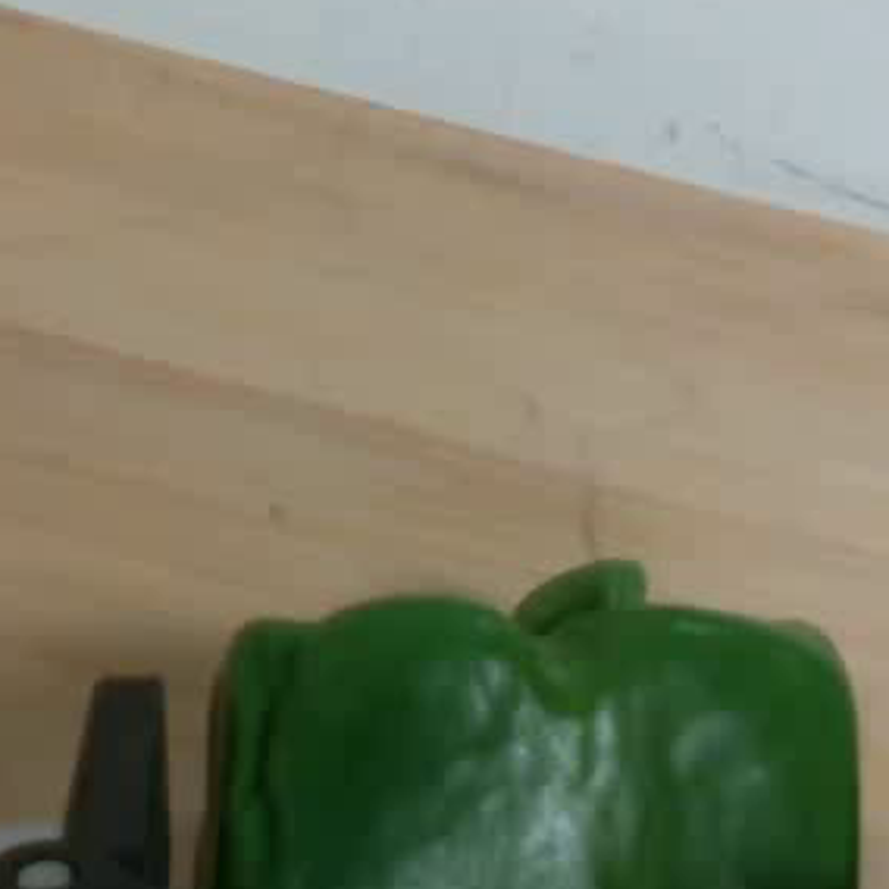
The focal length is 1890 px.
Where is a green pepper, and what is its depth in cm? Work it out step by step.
Pixel: (577, 806)
Edges: (210, 815), (857, 780)
Size in the image = sqrt((857 - 210)^2 + (815 - 780)^2) = 648 px
True size: about 6.0 cm
Distance from the camera = focal length * true size / size in the image = 1890 * 6.0 / 648 = 17.5 cm
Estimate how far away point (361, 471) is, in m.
0.243
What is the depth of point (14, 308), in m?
0.249
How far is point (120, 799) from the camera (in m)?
0.155
